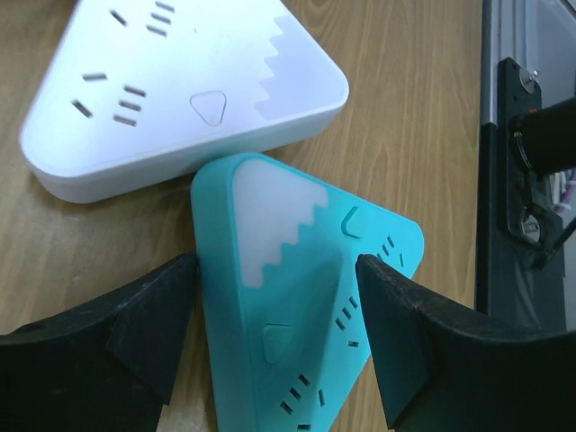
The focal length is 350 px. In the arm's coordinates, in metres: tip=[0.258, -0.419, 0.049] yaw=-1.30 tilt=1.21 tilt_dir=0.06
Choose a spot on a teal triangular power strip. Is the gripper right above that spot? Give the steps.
Teal triangular power strip: at (297, 307)
Going straight down, the gripper lands at: (276, 259)
Offset right in the image ≈ 0.006 m
Offset up in the image ≈ -0.019 m
Image right, in the arm's axes = (cos(yaw), sin(yaw)) = (cos(-1.30), sin(-1.30)) = (0.267, -0.964)
Image up, in the arm's axes = (-sin(yaw), cos(yaw)) = (0.964, 0.267)
Move = offset right × image right + offset up × image up = 0.006 × (0.267, -0.964) + (-0.019) × (0.964, 0.267) = (-0.017, -0.011) m
Target = tip + move = (0.258, -0.419) + (-0.017, -0.011) = (0.241, -0.430) m
Length of the move = √((-0.017)² + (-0.011)²) = 0.02025 m
Lined up (within 0.02 m)? 0.02025 ≥ 0.02, so no
